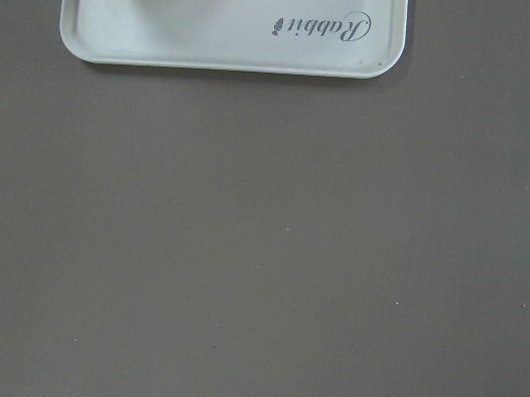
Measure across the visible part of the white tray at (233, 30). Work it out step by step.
Actual size ≈ 31.4 cm
Edge pixels: (59, 23), (406, 23)
Size in pixels = 406 - 59 = 347 px
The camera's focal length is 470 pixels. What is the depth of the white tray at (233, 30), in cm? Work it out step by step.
Distance = focal length * actual size / size in pixels = 470 * 31.4 / 347 = 42.5 cm
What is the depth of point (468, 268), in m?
0.410
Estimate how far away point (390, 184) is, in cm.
41.6
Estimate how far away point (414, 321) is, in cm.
40.9
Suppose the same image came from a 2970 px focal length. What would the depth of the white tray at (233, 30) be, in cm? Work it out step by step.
Distance = focal length * actual size / size in pixels = 2970 * 31.4 / 347 = 268.8 cm
